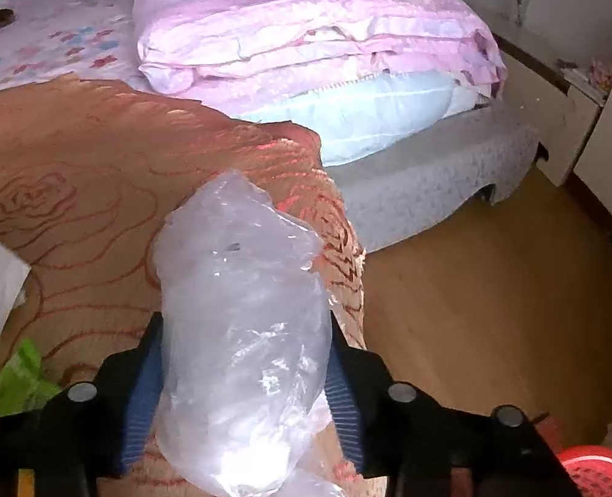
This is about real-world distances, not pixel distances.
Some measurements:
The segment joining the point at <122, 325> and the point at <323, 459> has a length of 100 millimetres.
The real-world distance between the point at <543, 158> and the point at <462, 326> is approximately 891 millimetres.
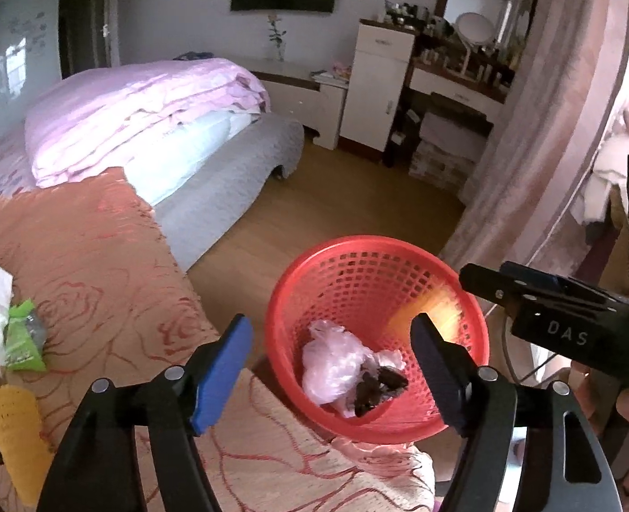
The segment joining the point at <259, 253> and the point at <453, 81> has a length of 1134 millimetres.
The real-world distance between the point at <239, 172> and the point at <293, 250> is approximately 338 millimetres.
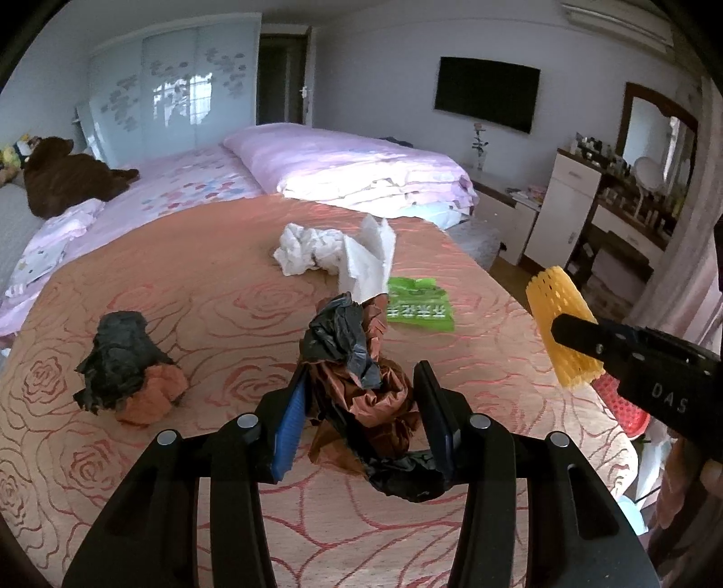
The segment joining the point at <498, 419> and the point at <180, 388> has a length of 205 millimetres.
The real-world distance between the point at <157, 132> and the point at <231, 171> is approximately 2594 millimetres.
